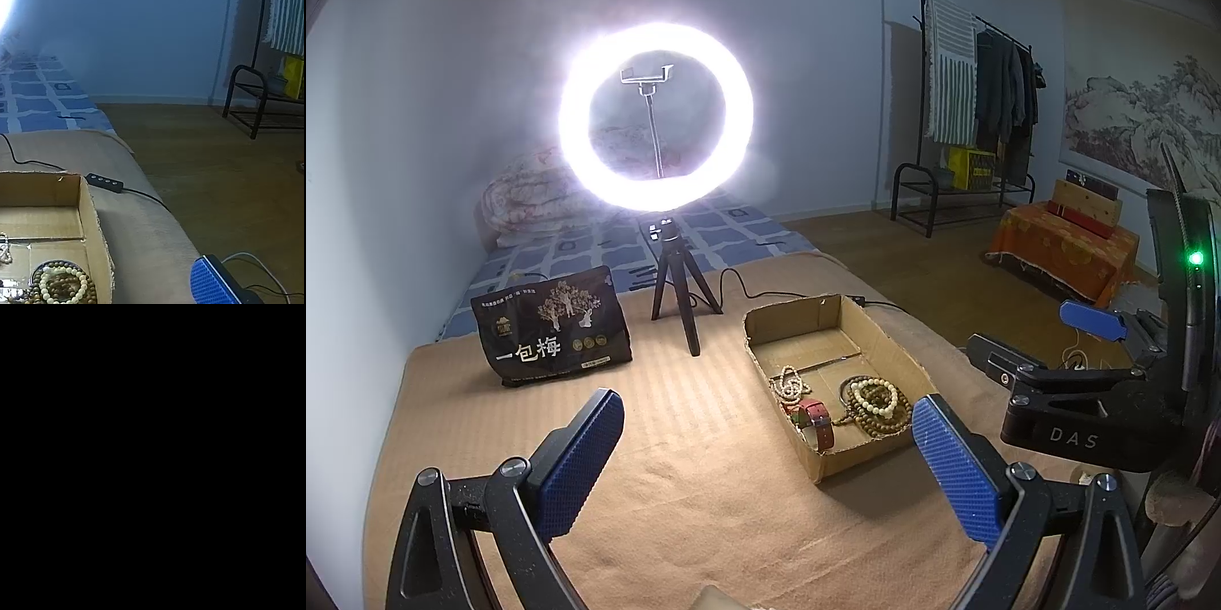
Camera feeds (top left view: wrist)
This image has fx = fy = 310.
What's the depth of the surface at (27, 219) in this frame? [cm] 43.0
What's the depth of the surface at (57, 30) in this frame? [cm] 161.0
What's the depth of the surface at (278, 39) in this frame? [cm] 176.8
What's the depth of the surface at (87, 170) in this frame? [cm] 60.1
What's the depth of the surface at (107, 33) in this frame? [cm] 175.3
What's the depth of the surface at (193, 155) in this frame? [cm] 152.0
